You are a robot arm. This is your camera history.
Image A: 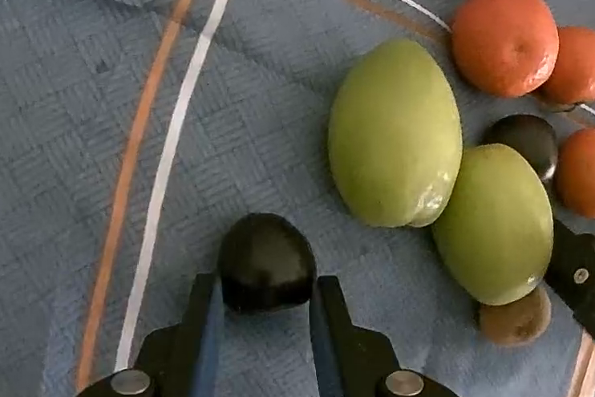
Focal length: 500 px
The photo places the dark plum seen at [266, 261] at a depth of 0.122m.
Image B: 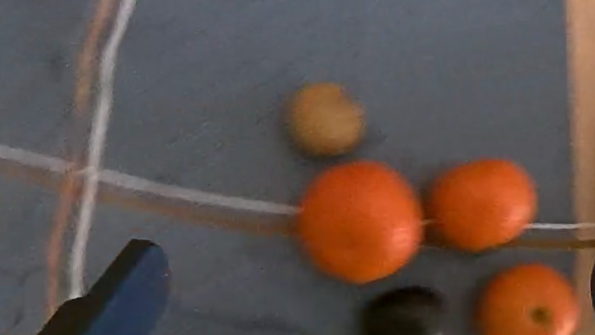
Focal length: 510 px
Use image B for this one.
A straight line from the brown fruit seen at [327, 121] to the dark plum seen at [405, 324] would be 0.073m long.
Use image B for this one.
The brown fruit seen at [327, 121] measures 0.028m across.
